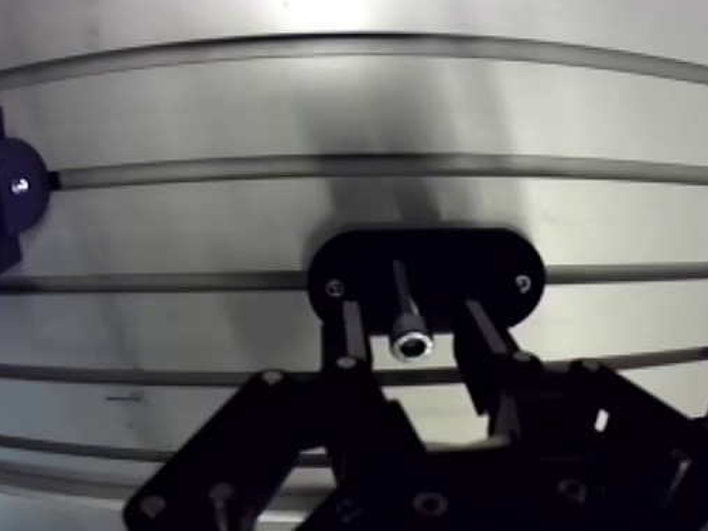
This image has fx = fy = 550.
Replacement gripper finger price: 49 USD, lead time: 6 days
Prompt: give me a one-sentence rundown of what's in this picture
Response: A dark gripper is reaching toward a shiny metal pin-like part standing at a black rounded plate on a slotted metal surface, with a purple part at the left edge.

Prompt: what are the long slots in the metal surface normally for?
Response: They're normally used to bolt or clamp parts and fixtures to the surface.

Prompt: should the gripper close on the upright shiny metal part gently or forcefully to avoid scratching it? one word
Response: Gently

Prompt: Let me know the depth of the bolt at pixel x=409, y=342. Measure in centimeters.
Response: 19.0

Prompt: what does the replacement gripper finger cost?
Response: The replacement gripper finger costs 49 USD.

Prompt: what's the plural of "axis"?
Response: Axes

